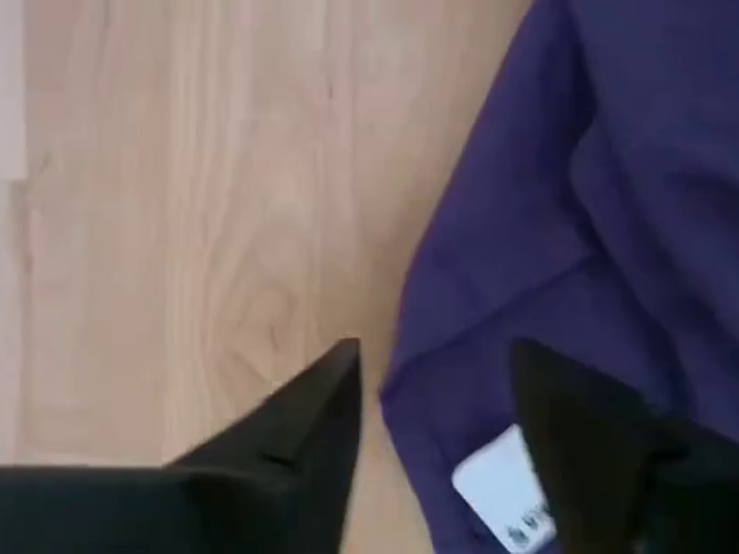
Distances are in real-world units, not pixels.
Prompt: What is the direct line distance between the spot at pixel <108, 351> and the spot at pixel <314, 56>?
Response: roughly 11.5 cm

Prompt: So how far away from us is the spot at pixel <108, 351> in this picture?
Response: roughly 16.5 cm

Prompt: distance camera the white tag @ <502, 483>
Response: roughly 15.2 cm

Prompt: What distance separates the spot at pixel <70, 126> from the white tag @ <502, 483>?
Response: roughly 17.3 cm

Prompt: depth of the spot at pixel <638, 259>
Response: roughly 12.7 cm

